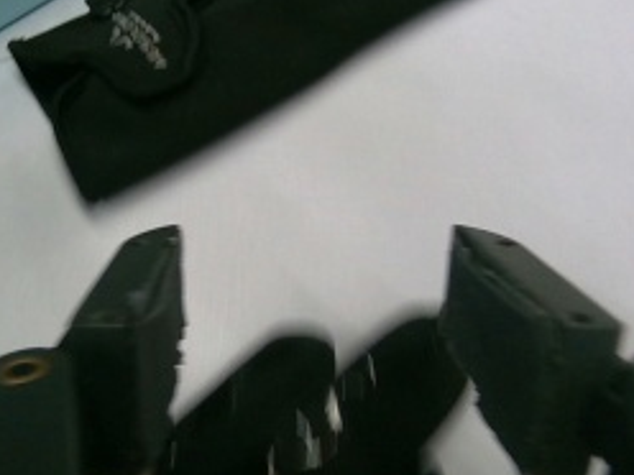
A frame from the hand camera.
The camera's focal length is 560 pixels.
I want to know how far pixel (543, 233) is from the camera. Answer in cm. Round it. 17cm.
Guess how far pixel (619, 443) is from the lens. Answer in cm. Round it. 7cm.
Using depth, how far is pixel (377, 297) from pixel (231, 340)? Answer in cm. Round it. 4cm.
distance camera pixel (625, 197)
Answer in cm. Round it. 17cm.
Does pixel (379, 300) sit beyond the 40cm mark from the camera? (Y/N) N.
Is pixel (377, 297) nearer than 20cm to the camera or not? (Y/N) Y.
